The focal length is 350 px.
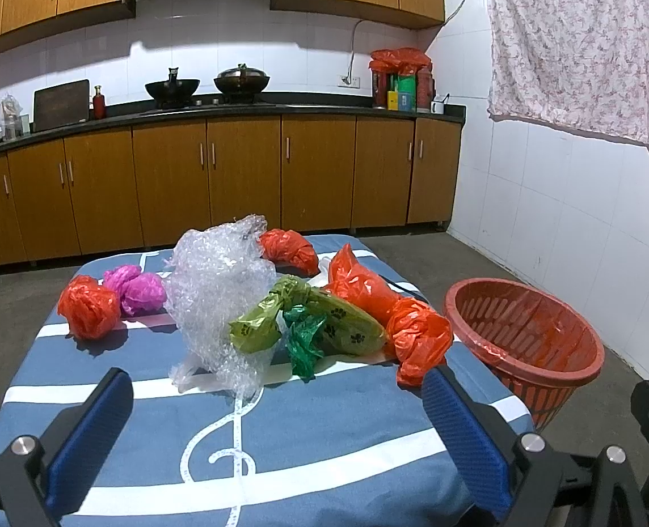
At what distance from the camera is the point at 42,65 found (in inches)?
56.60

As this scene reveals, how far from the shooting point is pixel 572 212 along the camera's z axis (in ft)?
4.355

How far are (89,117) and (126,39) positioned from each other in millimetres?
564

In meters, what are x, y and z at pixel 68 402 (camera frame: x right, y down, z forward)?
(-0.255, 0.141, 0.263)

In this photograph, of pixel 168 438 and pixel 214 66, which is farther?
pixel 214 66

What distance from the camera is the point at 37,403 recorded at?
0.247 meters

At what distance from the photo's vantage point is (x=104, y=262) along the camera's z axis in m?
0.566

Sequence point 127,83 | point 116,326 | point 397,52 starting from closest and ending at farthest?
point 116,326, point 127,83, point 397,52

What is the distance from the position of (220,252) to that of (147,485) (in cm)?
23.9

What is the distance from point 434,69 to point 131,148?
2.029m

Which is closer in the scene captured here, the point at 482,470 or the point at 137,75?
the point at 482,470

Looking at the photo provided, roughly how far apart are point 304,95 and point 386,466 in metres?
2.296

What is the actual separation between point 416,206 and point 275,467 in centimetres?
205.2

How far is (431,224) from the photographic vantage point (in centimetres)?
231.9

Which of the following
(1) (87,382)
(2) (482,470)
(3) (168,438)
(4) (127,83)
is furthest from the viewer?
(4) (127,83)

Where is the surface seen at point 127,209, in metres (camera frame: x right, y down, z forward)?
(-1.004, -0.288, 1.580)

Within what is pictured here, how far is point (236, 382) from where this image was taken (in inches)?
12.28

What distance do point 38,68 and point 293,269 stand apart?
93.71 inches

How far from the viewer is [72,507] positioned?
0.053 meters

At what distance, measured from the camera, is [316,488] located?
227mm

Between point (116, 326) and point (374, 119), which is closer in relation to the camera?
point (116, 326)

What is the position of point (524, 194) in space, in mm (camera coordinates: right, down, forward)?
(1074, -368, 1615)

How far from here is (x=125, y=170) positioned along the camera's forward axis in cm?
149.5
